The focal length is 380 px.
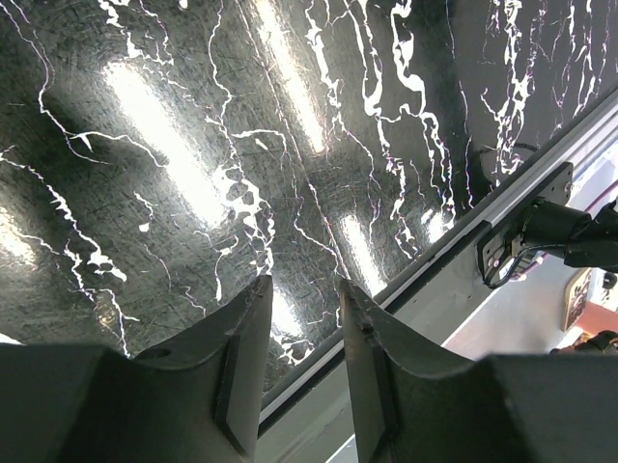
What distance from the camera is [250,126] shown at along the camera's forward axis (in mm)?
242

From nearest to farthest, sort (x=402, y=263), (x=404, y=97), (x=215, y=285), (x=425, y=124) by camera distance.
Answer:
(x=215, y=285), (x=404, y=97), (x=425, y=124), (x=402, y=263)

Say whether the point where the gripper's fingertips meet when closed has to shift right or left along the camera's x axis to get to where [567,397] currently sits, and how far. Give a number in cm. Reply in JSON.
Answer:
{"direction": "right", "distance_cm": 2.4}

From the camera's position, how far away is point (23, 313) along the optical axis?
20.6 cm

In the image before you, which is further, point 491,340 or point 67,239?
point 491,340

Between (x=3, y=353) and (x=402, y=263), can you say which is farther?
(x=402, y=263)

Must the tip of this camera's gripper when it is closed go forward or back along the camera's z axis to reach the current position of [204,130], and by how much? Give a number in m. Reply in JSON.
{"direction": "forward", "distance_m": 0.077}

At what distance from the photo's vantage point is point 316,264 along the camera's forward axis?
0.319 metres

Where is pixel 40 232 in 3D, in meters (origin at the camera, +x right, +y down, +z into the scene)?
(-0.143, -0.001, 0.197)

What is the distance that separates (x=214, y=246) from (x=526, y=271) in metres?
0.491

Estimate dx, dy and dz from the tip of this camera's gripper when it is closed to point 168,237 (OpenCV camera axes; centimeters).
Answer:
(-8.8, -1.8, 8.8)

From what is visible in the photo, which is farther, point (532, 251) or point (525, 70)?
point (532, 251)

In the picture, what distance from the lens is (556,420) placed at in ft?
0.100

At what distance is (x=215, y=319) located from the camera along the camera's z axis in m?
0.096

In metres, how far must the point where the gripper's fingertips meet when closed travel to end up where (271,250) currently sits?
0.141

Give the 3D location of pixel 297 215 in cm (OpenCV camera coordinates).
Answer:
(-1.0, -1.5, 28.9)

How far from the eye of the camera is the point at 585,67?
0.455 meters

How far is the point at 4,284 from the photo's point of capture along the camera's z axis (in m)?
0.196

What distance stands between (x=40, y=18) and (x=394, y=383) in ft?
0.691

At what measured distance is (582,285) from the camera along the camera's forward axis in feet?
2.349

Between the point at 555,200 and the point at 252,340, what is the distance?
21.55 inches

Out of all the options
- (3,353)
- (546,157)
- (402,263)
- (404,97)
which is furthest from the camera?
(546,157)

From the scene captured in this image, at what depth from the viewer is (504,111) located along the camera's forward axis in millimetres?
393

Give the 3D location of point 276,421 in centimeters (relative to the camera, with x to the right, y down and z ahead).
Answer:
(-3.3, 18.1, 36.3)

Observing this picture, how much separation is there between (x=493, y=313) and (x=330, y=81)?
1.466ft

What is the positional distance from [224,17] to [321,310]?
23.9 cm

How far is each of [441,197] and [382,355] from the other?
33.9cm
